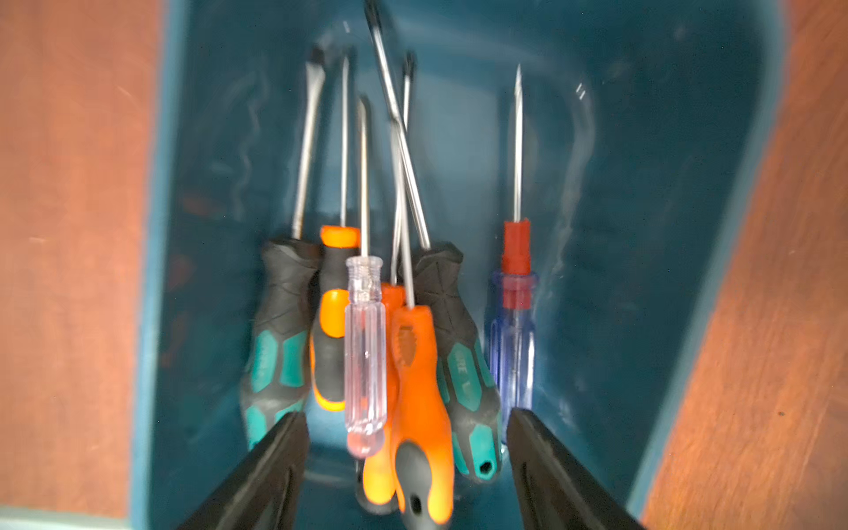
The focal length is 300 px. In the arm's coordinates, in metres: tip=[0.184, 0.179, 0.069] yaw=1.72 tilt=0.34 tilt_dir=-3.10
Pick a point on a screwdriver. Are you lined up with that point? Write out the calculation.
Screwdriver: pixel (275, 380)
Going straight down, the gripper lands at: (414, 399)
Error right in the image ≈ -0.058 m
Error up in the image ≈ 0.001 m
Image right, in the arm's axes = (cos(yaw), sin(yaw)) = (cos(1.72), sin(1.72)) = (-0.149, 0.989)
Image up, in the arm's axes = (-sin(yaw), cos(yaw)) = (-0.989, -0.149)
Move = error right × image right + error up × image up = -0.058 × (-0.149, 0.989) + 0.001 × (-0.989, -0.149) = (0.008, -0.058) m
Goal = tip + move = (0.184, 0.179) + (0.008, -0.058) = (0.192, 0.121) m
Distance to move = √(0.008² + (-0.058)²) = 0.059 m
Lined up (within 0.02 m)? 0.059 ≥ 0.02, so no
